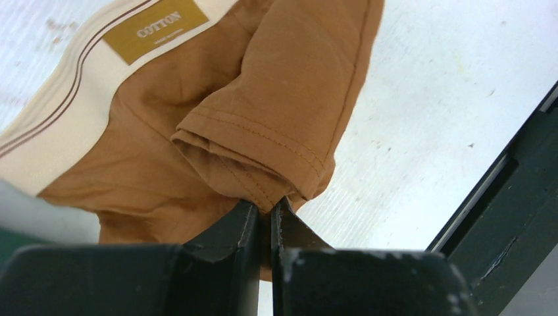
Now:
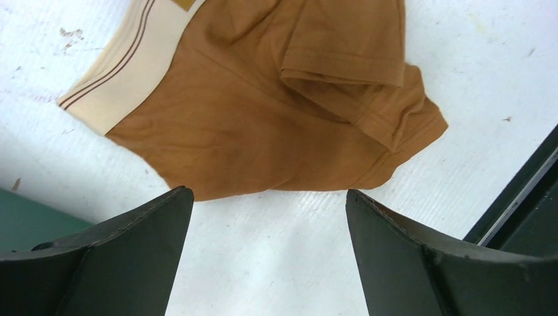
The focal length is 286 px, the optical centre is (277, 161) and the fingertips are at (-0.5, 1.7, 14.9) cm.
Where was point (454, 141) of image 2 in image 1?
[432, 162]
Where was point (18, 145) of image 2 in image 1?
out of view
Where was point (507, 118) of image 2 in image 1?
[470, 145]
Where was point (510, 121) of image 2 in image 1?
[472, 147]
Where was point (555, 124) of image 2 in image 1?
[505, 145]
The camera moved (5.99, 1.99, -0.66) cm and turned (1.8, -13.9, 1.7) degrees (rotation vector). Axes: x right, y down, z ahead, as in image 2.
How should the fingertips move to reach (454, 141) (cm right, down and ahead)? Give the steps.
Same point in image 1: (432, 162)
Lens distortion: small
Without the rotation = (432, 162) rotated by (-1.8, 13.9, -1.7) degrees = (538, 165)
Shift in x = 538 - 454 = 84 px
Pixels from centre = 538 - 277 = 261 px
Depth = (focal length * move right - pixels from centre * move ahead) / shift = (286 * 5.99 - 261 * (-0.66)) / 84 = (1713.14 - (-172.26)) / 84 = 1885.4 / 84 = 22.4 cm
Right of the camera = (x - centre x) * depth / focal length = (454 - 277) * 22.4 / 286 = 13.9 cm
Down from the camera = (y - centre y) * depth / focal length = (141 - 161) * 22.4 / 286 = -1.6 cm
Offset = (right, down, depth) - fingertips = (13.9, -1.6, 22.4) - (-0.5, 1.7, 14.9) = (14.4, -3.3, 7.5) cm
Would closing now pinch that exact spot? no
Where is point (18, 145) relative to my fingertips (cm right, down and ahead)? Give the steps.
Same point in image 1: out of view, so can't triangulate
Depth ≈ 21.7 cm
Right of the camera ≈ -20.0 cm
Down from the camera ≈ -1.2 cm
Offset = (right, down, depth) - fingertips = (-20.0, -1.2, 21.7) - (-0.5, 1.7, 14.9) = (-19.5, -2.9, 6.8) cm
Would closing now pinch that exact spot? no
